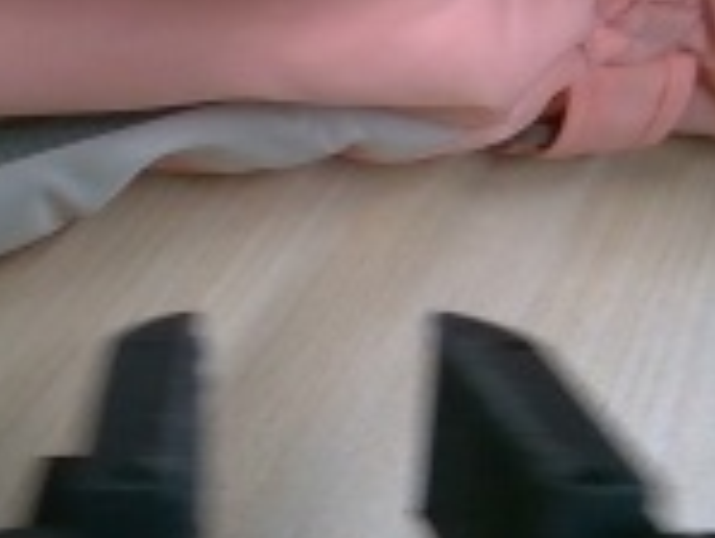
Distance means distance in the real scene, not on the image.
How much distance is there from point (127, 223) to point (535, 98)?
6.0 cm

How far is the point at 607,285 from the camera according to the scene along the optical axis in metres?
0.170

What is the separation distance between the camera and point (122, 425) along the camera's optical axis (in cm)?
8.2

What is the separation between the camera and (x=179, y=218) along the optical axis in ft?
0.503

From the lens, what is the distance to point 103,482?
2.90 inches

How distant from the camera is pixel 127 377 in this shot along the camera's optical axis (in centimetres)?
9.2

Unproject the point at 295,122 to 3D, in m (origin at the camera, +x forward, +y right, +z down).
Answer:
(0.145, -0.009, -0.020)

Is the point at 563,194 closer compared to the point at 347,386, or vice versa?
the point at 347,386

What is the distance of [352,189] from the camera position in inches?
6.49

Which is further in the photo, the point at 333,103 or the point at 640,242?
the point at 640,242

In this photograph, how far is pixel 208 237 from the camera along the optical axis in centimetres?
15.3

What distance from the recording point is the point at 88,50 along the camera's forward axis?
0.393 feet

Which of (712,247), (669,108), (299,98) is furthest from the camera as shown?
(712,247)

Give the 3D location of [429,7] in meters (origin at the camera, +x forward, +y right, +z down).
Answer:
(0.133, 0.008, -0.032)

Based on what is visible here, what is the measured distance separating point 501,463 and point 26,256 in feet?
0.276

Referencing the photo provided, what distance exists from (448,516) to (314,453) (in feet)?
0.155

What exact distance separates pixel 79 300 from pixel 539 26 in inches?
2.81

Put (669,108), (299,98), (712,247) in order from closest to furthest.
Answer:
(299,98) → (669,108) → (712,247)

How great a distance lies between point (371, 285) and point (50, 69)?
0.196 ft

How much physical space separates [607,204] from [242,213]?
0.202 feet

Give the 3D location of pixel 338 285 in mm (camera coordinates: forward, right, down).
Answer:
(156, -3, 3)

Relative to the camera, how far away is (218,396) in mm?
142

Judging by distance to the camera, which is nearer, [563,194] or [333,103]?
[333,103]
